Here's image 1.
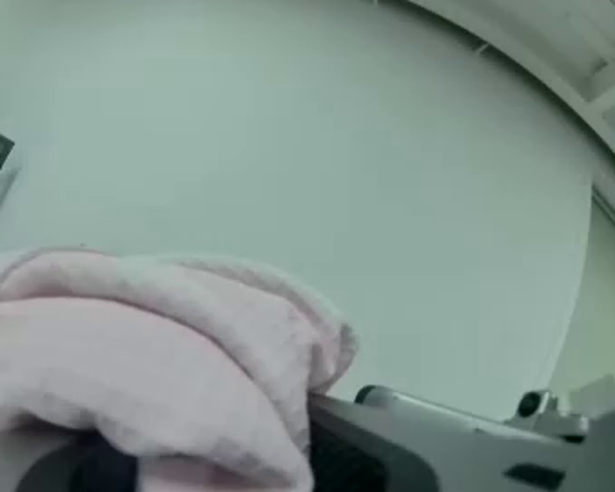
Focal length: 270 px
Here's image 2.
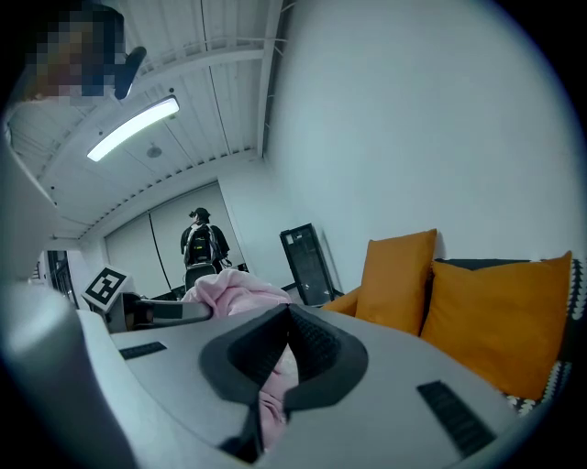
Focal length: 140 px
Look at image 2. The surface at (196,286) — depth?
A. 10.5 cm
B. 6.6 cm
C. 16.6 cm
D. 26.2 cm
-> C.
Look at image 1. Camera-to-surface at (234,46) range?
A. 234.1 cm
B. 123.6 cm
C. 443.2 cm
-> B.
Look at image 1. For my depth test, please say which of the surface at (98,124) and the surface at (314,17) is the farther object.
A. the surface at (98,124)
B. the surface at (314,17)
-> B.
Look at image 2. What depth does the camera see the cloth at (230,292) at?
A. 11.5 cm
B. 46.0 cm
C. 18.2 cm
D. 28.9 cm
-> C.
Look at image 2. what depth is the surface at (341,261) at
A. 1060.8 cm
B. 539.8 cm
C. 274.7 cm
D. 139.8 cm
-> D.
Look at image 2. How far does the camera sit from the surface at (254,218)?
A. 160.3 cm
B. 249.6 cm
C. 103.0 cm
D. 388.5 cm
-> B.
